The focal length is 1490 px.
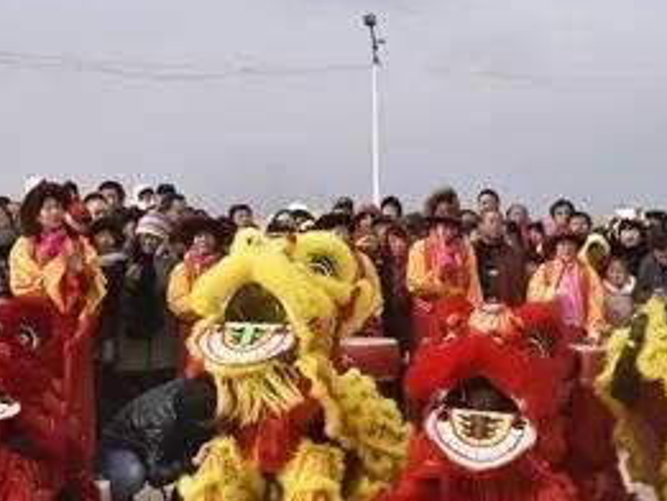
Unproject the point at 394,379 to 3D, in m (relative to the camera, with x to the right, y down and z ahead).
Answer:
(0.35, 0.74, 8.59)

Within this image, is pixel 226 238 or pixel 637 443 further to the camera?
pixel 226 238

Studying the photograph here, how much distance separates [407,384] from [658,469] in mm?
1285

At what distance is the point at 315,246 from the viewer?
699 centimetres

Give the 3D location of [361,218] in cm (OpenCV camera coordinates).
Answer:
(19, -22, 1007)

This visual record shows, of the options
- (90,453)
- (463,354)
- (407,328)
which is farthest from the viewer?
(407,328)

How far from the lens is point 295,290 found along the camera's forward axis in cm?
664

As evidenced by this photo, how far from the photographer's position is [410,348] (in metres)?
9.83

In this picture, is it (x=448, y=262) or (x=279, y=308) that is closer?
(x=279, y=308)

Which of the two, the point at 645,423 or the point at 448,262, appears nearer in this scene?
the point at 645,423

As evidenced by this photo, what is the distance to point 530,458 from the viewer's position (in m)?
6.53

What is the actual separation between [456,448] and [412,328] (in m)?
3.32

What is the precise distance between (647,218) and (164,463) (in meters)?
4.86

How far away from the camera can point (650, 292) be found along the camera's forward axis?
860 centimetres

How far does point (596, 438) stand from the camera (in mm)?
6958

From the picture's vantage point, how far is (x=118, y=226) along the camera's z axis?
9.17 m

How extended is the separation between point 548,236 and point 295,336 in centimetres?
370

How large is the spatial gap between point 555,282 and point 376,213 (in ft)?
6.13

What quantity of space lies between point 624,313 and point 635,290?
0.41 metres

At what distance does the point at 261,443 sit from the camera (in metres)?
6.74

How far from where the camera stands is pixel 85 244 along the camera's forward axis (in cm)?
799

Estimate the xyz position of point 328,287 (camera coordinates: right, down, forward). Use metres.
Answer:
(-0.02, 0.17, 6.82)

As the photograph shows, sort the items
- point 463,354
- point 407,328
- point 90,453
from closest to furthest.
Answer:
1. point 463,354
2. point 90,453
3. point 407,328
